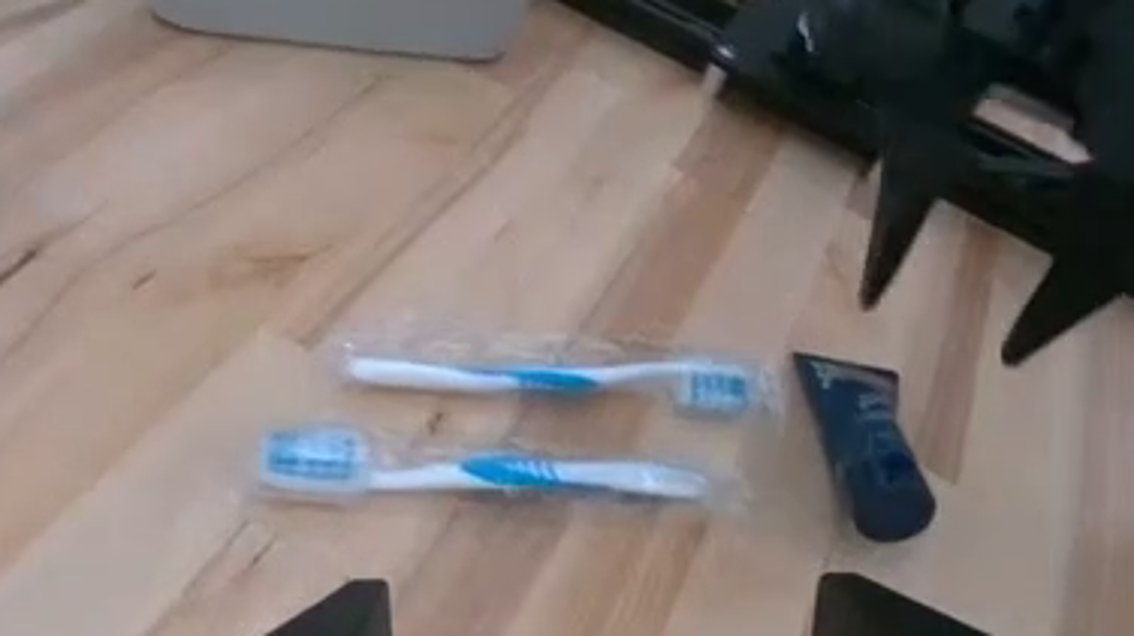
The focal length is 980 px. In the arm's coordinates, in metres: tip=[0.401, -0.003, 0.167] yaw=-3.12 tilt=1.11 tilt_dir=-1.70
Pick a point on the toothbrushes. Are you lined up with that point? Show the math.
Toothbrushes: pixel (520, 474)
Going straight down, the gripper lands: below the image
Error right in the image ~ 0.034 m
Error up in the image ~ 0.152 m
Image right, in the arm's axes = (cos(yaw), sin(yaw)) = (cos(-3.12), sin(-3.12)) = (-1.000, -0.022)
Image up, in the arm's axes = (-sin(yaw), cos(yaw)) = (0.022, -1.000)
Move = error right * image right + error up * image up = 0.034 * (-1.000, -0.022) + 0.152 * (0.022, -1.000) = (-0.031, -0.153) m
New position = tip + move = (0.401, -0.003) + (-0.031, -0.153) = (0.370, -0.156) m
Distance to move = sqrt((-0.031)**2 + (-0.153)**2) = 0.156 m
Lined up (within 0.02 m)? 0.156 >= 0.02, so no
